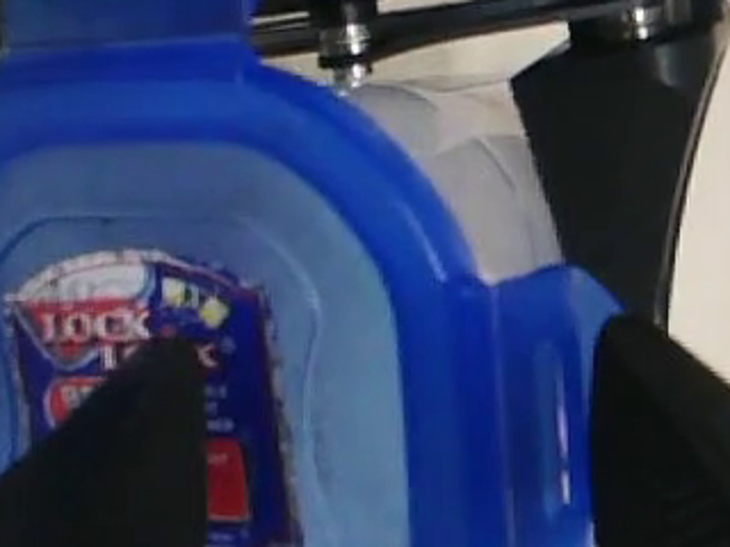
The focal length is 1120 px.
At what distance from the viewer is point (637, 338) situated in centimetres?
11.2

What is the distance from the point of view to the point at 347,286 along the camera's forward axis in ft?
0.382

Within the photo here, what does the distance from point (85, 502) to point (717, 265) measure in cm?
27.3

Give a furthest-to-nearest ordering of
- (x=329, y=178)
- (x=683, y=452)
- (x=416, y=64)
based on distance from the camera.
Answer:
(x=416, y=64), (x=329, y=178), (x=683, y=452)

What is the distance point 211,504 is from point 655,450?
0.052 meters

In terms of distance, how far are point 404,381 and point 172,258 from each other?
0.029 m

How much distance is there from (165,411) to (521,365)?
37mm

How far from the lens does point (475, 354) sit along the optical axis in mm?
115

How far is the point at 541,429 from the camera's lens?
0.386ft

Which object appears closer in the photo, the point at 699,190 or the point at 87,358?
the point at 87,358

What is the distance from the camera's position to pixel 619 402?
0.106m

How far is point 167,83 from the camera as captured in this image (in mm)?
121

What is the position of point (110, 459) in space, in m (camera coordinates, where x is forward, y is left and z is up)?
(0.089, 0.020, -0.014)

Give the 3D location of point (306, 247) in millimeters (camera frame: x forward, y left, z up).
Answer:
(117, 6, 3)

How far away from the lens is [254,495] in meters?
0.126

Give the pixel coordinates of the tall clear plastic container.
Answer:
(450, 149)

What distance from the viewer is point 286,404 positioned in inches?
4.82

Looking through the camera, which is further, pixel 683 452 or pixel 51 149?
pixel 51 149
